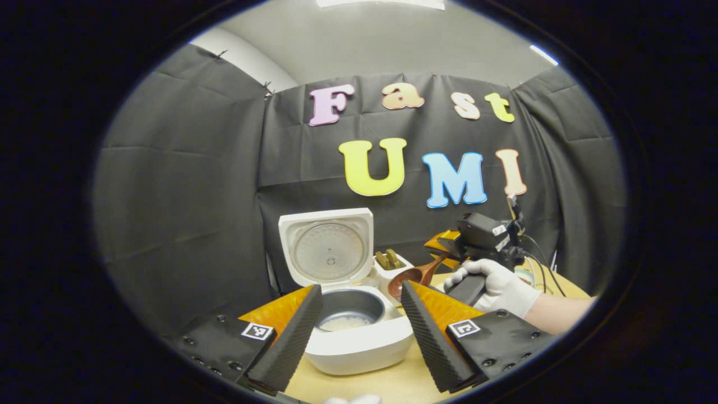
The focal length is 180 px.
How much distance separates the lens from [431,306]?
95 mm

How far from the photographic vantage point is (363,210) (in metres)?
0.494

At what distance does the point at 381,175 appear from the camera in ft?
3.035

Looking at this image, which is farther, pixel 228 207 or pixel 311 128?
pixel 311 128

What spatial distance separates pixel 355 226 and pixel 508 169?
1036 millimetres

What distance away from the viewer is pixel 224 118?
2.148 ft

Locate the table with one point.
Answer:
(386,384)

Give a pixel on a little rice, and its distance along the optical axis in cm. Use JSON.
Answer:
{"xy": [342, 323], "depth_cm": 47.4}

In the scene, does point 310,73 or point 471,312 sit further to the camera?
point 310,73

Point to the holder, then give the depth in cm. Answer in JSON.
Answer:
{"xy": [392, 268], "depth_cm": 65.6}

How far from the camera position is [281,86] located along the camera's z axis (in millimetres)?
1709

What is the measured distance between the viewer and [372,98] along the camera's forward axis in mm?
921

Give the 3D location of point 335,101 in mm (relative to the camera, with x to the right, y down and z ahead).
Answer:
(-148, -734, 944)

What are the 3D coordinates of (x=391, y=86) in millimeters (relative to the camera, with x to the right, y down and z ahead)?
(206, -860, 891)

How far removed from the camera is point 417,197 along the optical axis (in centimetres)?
90.4

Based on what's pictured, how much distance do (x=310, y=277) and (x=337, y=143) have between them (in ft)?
2.575

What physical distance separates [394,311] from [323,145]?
947mm

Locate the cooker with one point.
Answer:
[359, 336]

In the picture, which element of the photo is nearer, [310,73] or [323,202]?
[323,202]

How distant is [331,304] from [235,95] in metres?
1.327

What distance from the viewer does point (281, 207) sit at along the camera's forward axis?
0.963 meters
